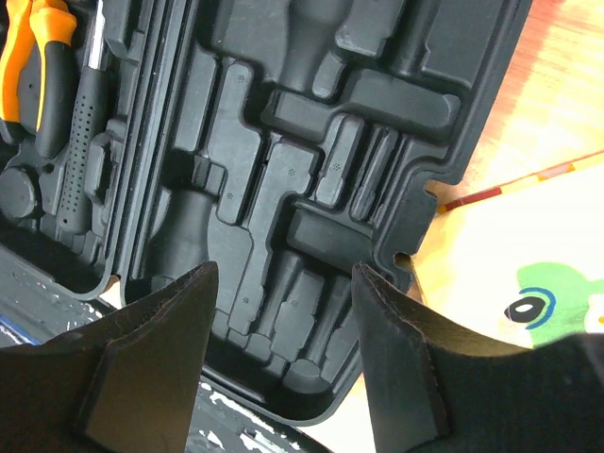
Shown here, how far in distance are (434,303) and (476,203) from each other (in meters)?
0.050

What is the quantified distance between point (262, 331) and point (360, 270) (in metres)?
0.093

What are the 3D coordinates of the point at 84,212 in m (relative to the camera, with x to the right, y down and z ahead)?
(-0.138, -0.007, 0.234)

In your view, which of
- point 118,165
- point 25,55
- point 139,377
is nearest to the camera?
point 139,377

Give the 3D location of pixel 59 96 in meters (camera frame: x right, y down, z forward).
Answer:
(-0.143, -0.076, 0.217)

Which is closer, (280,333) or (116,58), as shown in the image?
(280,333)

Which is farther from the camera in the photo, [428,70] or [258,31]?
[258,31]

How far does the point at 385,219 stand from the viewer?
15.9 cm

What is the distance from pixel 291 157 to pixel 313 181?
16mm

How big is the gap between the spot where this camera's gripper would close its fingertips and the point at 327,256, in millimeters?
46

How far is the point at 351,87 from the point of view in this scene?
0.175m

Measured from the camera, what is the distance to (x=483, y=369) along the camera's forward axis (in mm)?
46

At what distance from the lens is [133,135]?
0.197 m

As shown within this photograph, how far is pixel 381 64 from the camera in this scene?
15.9 cm

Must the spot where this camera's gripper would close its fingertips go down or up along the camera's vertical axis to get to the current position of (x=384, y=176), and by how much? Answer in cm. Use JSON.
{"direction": "up", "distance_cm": 4.0}

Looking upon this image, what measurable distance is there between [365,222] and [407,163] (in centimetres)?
3.4

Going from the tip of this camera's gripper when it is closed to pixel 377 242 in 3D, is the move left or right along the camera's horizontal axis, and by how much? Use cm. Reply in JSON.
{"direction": "right", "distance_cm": 4.1}

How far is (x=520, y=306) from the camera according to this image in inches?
6.55

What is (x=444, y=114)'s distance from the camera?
164mm

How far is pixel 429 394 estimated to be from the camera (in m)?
0.063

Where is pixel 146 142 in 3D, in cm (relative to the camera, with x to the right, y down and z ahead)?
(-8.2, -4.4, 19.5)

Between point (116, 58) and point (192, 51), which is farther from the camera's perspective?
point (116, 58)

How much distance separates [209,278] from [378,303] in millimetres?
64

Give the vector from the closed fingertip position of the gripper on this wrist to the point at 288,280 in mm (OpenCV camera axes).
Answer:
(1, 9, 39)

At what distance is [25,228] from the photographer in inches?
10.53

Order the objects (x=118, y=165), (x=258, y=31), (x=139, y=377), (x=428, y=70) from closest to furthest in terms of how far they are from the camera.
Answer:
(x=139, y=377), (x=428, y=70), (x=258, y=31), (x=118, y=165)

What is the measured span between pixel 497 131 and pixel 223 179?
0.141 metres
